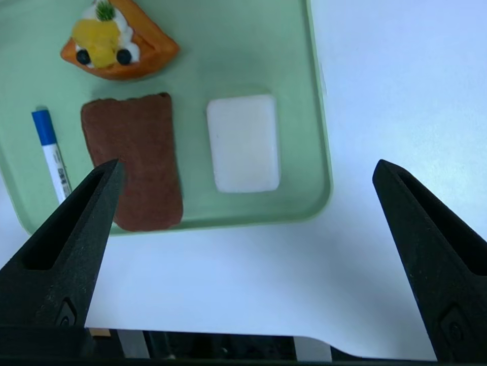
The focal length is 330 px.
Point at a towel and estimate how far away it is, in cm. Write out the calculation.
Location: (132, 157)
Edge pixels: (125, 100), (139, 231)
Size in the image = √((139 - 125)² + (231 - 100)²) = 132 px
Actual size ≈ 11.8 cm
Distance from the camera = focal length · actual size / size in the image = 330 · 11.8 / 132 = 29.5 cm
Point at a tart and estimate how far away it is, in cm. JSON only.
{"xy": [119, 42], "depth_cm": 27.0}
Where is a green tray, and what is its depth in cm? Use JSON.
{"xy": [307, 153], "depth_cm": 30.1}
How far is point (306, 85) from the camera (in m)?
0.28
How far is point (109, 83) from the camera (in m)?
0.34
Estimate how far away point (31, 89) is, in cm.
36.7
